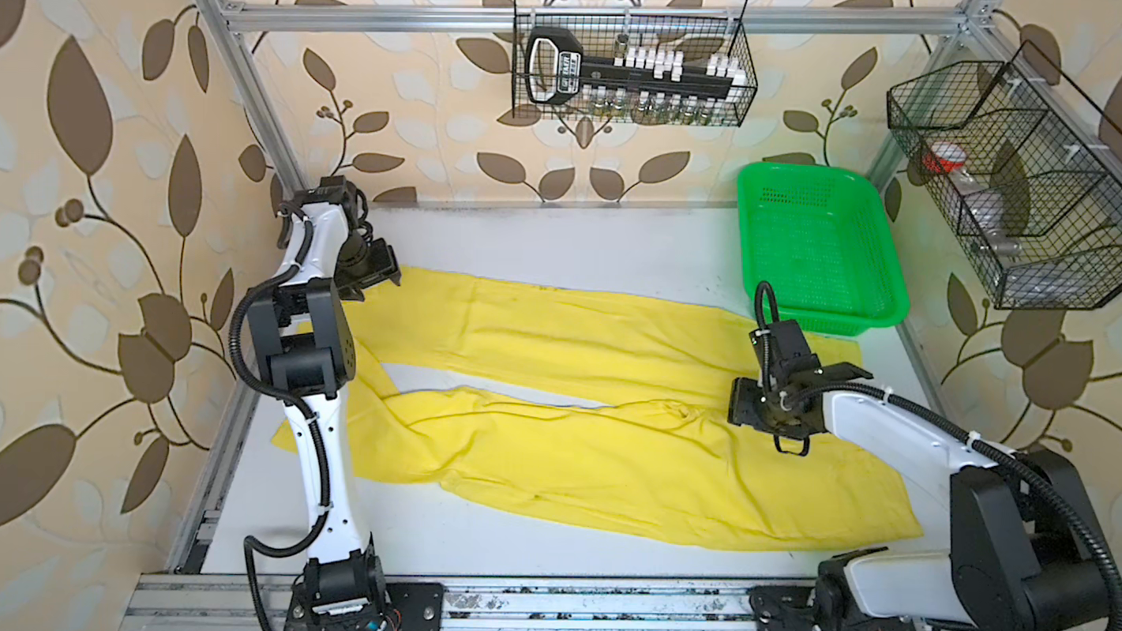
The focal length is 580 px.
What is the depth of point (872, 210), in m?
1.12
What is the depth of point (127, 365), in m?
0.75
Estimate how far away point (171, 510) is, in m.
0.85
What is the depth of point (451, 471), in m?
0.85
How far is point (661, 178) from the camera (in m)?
1.21
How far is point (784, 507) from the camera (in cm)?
83.7
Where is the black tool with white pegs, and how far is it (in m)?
(557, 71), 0.861 m
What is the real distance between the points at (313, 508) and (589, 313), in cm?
55.3
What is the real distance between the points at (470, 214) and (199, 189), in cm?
49.4
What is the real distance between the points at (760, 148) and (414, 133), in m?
0.68
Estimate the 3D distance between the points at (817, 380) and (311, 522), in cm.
58.9
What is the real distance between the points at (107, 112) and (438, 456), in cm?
64.0
